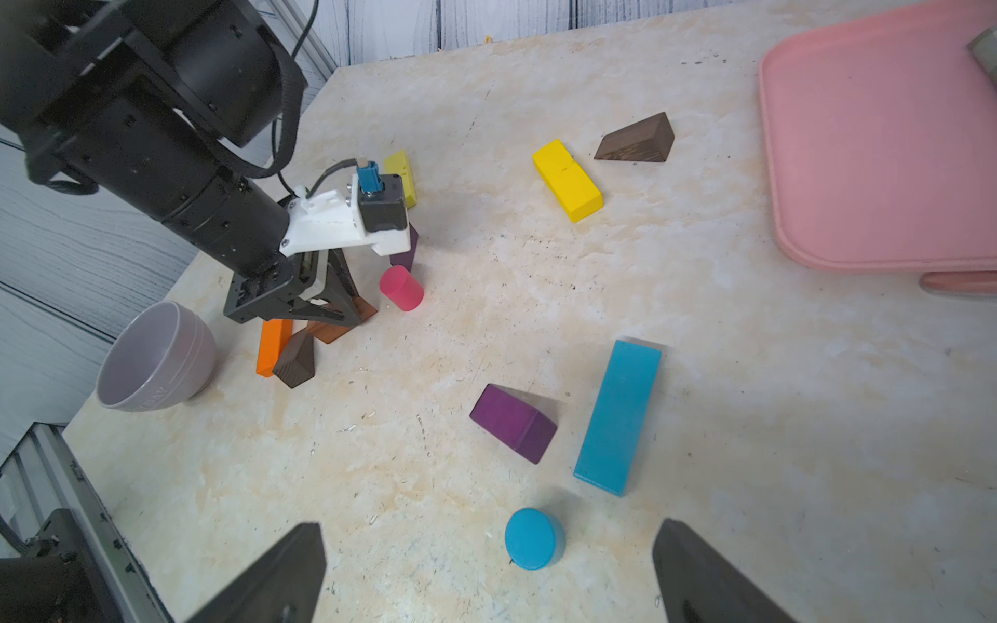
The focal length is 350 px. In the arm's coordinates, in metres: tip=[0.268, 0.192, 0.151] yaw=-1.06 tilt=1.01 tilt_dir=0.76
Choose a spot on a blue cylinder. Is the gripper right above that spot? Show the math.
Blue cylinder: at (534, 539)
Going straight down, the gripper lands at: (578, 534)
Gap right in the picture ≈ -0.020 m
Gap up in the picture ≈ -0.003 m
Picture right, in the arm's axes = (cos(yaw), sin(yaw)) = (cos(-1.06), sin(-1.06)) = (0.489, -0.872)
Picture up, in the arm's axes = (-sin(yaw), cos(yaw)) = (0.872, 0.489)
Move = gap right · picture right + gap up · picture up = -0.020 · (0.489, -0.872) + (-0.003) · (0.872, 0.489) = (-0.012, 0.016) m
New position = tip + move = (0.268, 0.192) + (-0.012, 0.016) = (0.256, 0.208) m
Distance to move = √((-0.012)² + 0.016²) = 0.02000 m
Lined up (within 0.02 m)? 0.02000 ≥ 0.02, so no
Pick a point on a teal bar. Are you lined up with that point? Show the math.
Teal bar: at (618, 416)
Going straight down, the gripper lands at: (578, 534)
Gap right in the picture ≈ 0.033 m
Gap up in the picture ≈ 0.062 m
Picture right, in the arm's axes = (cos(yaw), sin(yaw)) = (cos(-1.06), sin(-1.06)) = (0.489, -0.872)
Picture up, in the arm's axes = (-sin(yaw), cos(yaw)) = (0.872, 0.489)
Move = gap right · picture right + gap up · picture up = 0.033 · (0.489, -0.872) + 0.062 · (0.872, 0.489) = (0.070, 0.002) m
New position = tip + move = (0.268, 0.192) + (0.070, 0.002) = (0.338, 0.194) m
Distance to move = √(0.070² + 0.002²) = 0.070 m
Lined up (within 0.02 m)? 0.070 ≥ 0.02, so no
